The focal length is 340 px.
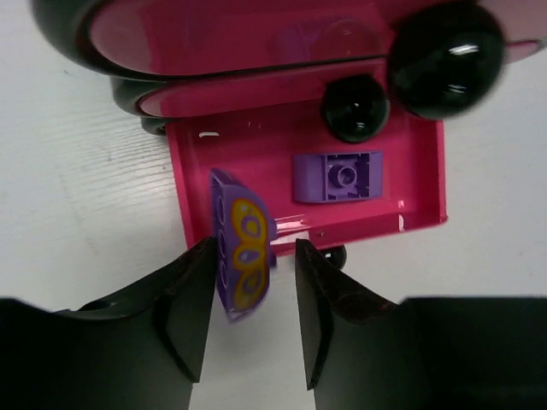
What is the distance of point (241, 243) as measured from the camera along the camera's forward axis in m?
0.136

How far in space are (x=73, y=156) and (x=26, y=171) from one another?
0.096 ft

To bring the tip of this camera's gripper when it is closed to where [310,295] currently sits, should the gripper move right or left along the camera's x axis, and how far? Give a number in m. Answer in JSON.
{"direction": "right", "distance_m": 0.017}

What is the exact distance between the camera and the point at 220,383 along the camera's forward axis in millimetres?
243

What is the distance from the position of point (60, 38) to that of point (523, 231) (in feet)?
1.113

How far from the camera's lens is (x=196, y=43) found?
0.084 m

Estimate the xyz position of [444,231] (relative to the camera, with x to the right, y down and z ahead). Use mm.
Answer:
(143, 19, 267)

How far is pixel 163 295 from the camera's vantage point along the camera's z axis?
0.083 meters

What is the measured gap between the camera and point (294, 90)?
0.484 feet

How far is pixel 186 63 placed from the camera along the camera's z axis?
0.094 metres

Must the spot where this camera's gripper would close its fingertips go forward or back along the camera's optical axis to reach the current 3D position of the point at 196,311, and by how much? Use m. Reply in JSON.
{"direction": "back", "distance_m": 0.043}

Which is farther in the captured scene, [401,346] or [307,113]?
[307,113]

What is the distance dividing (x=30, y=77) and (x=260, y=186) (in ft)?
0.530

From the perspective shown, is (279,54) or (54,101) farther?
(54,101)

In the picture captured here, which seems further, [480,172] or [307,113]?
[480,172]

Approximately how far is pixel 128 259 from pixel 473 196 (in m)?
0.269

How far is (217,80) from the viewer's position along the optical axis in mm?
114

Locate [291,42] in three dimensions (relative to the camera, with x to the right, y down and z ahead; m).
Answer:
(0.007, -0.046, 0.093)

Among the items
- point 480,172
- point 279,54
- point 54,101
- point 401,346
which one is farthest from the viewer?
point 480,172

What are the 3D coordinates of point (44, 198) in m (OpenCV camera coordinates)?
(-0.144, -0.006, 0.215)

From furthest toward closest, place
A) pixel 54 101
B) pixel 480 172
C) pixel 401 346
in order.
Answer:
pixel 480 172, pixel 54 101, pixel 401 346

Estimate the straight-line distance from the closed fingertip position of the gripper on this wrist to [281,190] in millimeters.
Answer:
93

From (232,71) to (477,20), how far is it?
0.223 ft

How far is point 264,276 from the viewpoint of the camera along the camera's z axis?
0.463ft

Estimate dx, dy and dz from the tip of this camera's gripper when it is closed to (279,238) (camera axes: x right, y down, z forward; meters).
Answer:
(0.014, 0.005, 0.086)

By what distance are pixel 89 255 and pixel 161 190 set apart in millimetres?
64

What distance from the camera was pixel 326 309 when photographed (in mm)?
73
